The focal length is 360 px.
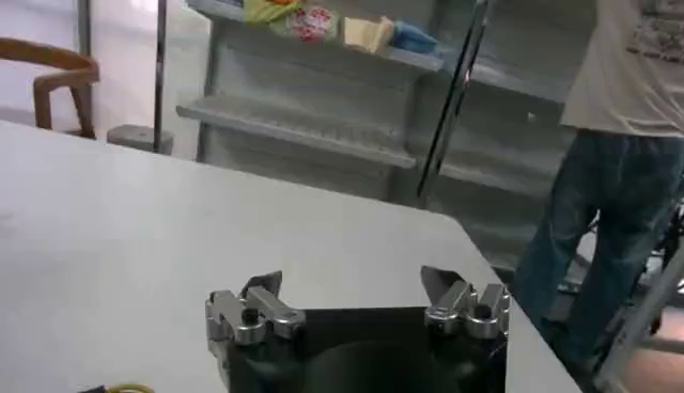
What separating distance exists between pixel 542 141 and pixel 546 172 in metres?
0.15

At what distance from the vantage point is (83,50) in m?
1.74

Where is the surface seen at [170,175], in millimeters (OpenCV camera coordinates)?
(-280, -44, 560)

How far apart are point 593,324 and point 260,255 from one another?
1.48 meters

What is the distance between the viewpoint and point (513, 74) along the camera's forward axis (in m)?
1.34

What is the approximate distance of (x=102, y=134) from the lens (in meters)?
1.90

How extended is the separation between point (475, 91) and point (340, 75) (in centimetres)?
59.6

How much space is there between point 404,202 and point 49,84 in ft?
4.86

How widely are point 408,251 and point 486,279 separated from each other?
11.3 centimetres

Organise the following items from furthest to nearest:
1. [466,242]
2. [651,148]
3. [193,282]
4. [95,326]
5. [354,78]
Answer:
[354,78]
[651,148]
[466,242]
[193,282]
[95,326]

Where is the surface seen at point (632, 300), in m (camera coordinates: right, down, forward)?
(1.157, 0.393, 1.416)

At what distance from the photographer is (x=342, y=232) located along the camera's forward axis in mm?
520

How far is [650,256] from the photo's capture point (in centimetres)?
127.7

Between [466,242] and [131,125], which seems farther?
[131,125]

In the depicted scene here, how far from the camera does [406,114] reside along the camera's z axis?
1618 mm

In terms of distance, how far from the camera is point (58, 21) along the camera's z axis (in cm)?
171.2

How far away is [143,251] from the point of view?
14.62 inches

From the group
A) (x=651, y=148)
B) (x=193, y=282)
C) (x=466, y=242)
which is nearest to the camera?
(x=193, y=282)

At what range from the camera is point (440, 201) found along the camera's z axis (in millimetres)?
1718

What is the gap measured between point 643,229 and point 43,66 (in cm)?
269.6

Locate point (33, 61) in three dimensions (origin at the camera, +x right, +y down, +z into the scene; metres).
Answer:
(-1.399, -0.635, 1.570)

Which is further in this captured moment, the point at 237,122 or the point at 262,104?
the point at 262,104

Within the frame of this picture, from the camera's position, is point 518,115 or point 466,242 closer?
point 466,242
